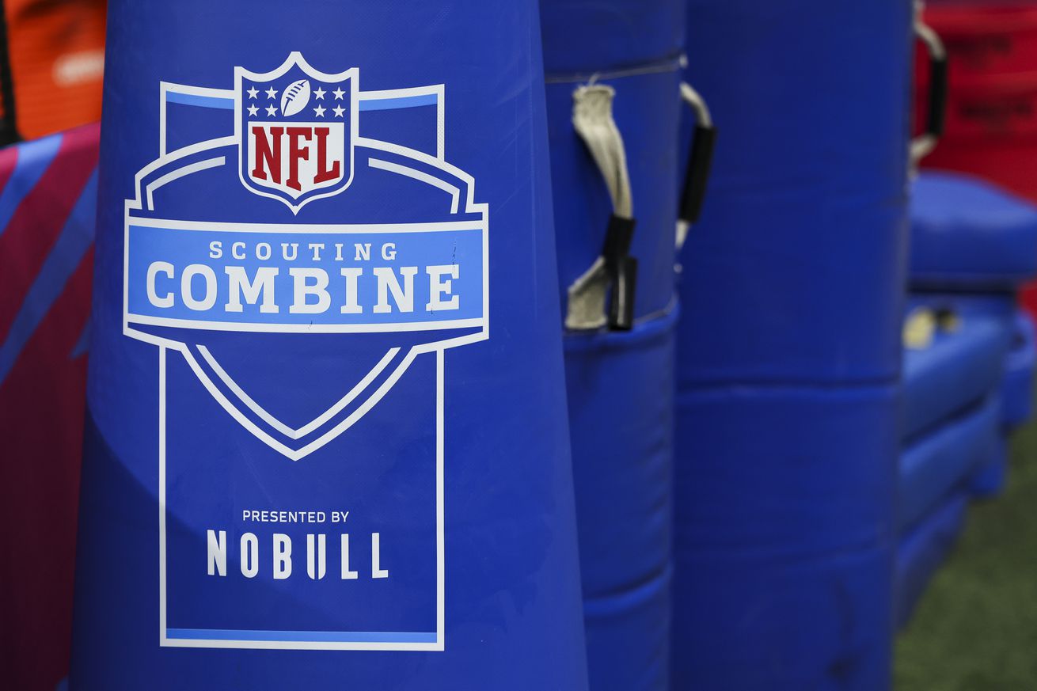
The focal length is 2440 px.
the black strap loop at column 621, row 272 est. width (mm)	30
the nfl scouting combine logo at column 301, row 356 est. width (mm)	294
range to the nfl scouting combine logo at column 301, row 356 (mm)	2022
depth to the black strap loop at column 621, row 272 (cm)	245
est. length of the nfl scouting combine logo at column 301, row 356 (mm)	491
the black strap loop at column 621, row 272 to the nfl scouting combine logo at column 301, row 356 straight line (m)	0.52
